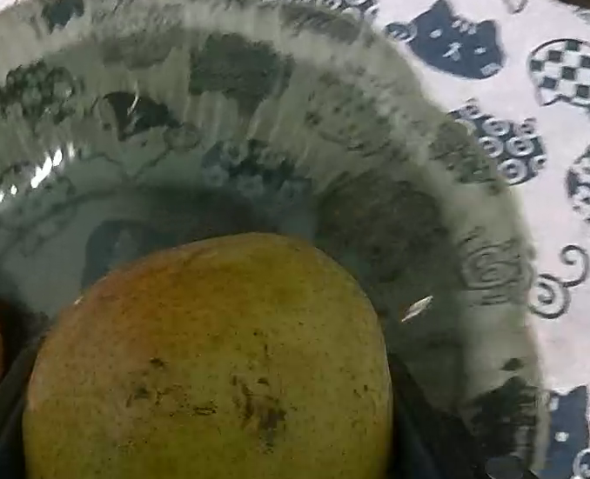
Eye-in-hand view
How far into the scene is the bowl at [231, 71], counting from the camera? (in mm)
Close to 202mm.
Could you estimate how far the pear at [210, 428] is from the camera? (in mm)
The pear at [210, 428] sits about 75mm away.
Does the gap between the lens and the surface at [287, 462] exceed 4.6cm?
Yes
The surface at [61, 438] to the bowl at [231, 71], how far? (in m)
0.160m
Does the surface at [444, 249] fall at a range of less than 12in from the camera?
Yes
